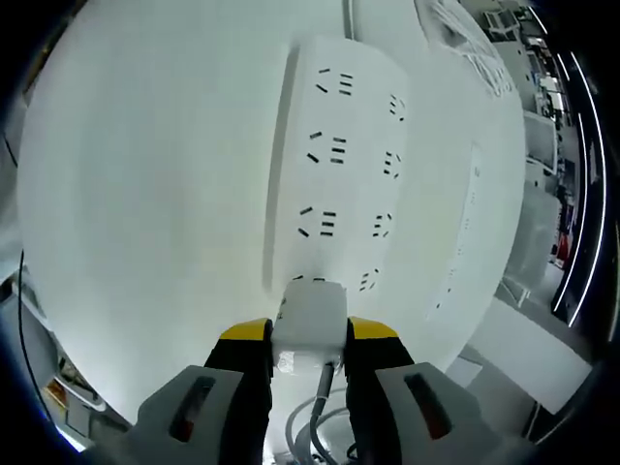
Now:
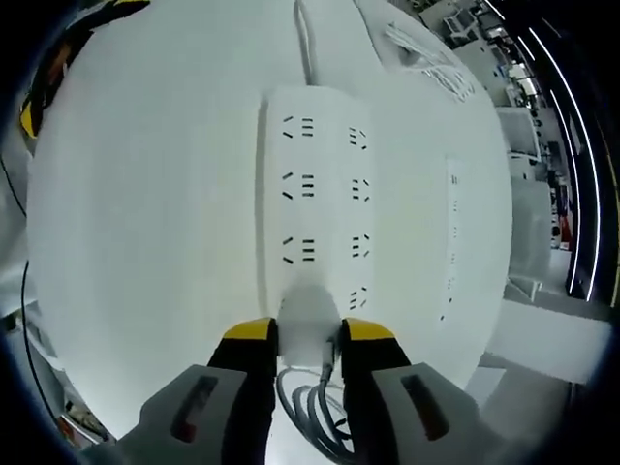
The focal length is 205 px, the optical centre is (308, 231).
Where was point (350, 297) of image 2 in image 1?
[361, 278]
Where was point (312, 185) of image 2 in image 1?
[343, 150]
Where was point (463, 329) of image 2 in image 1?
[452, 321]
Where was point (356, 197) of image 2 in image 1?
[386, 171]
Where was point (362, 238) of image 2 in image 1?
[385, 218]
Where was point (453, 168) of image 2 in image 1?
[477, 160]
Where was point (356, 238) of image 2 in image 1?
[379, 217]
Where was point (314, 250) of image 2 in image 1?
[334, 224]
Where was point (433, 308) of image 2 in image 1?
[432, 295]
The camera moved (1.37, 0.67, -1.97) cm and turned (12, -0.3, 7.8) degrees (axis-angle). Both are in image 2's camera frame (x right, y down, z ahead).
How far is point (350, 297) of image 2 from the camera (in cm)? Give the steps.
Same point in image 1: (361, 278)
Lens distortion: small
Corrected for the turn = (361, 278) rotated by (-12, 0.3, -7.8) degrees = (375, 318)
Shift in x = 375 - 350 = 25 px
Pixels from centre = 375 - 308 = 67 px
Depth = (focal length * move right - pixels from centre * move ahead) / shift = (205 * 1.37 - 67 * (-1.97)) / 25 = (280.85 - (-131.99)) / 25 = 412.84 / 25 = 16.5 cm
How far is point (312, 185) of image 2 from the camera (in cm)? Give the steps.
Same point in image 1: (343, 150)
Lens distortion: small
Corrected for the turn = (343, 150) rotated by (-12, 0.3, -7.8) degrees = (334, 193)
Shift in x = 334 - 312 = 22 px
Pixels from centre = 334 - 308 = 26 px
Depth = (focal length * move right - pixels from centre * move ahead) / shift = (205 * 1.37 - 26 * (-1.97)) / 22 = (280.85 - (-51.22)) / 22 = 332.07 / 22 = 15.1 cm
